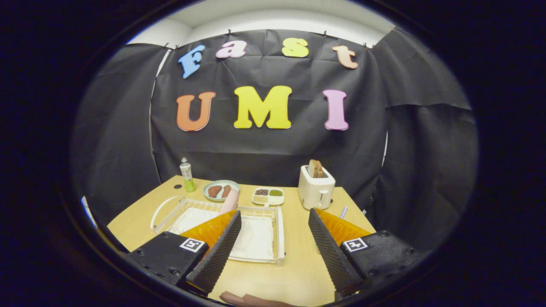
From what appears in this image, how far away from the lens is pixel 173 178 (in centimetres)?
75.5

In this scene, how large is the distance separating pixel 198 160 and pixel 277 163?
53.3 cm

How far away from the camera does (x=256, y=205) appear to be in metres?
0.584

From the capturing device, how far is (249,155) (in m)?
0.825

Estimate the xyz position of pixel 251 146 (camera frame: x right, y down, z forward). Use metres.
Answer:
(-0.152, -0.073, 0.816)

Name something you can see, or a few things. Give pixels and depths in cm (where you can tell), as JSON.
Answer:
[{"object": "pink plate", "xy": [230, 200]}, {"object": "divided snack dish", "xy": [269, 196], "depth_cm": 65.6}, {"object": "wooden table", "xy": [298, 264]}, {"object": "clear plastic dish rack", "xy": [260, 233]}, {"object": "green bottle", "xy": [187, 175], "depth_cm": 59.8}, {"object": "white wire basket", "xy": [177, 212]}]

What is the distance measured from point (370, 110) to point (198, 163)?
1260 mm

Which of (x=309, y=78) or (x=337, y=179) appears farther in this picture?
(x=337, y=179)

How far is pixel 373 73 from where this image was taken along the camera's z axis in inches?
25.17

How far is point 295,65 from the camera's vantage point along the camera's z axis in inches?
27.30

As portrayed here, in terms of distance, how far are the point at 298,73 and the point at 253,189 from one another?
0.863 metres

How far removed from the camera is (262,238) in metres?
0.382

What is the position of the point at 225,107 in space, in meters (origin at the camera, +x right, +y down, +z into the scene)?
(-0.314, -0.352, 0.753)

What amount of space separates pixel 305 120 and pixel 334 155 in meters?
0.317

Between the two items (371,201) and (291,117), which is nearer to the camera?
(291,117)

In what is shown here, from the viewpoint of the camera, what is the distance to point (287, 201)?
646 millimetres

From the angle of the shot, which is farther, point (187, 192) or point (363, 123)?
point (363, 123)

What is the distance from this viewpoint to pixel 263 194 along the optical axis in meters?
0.674
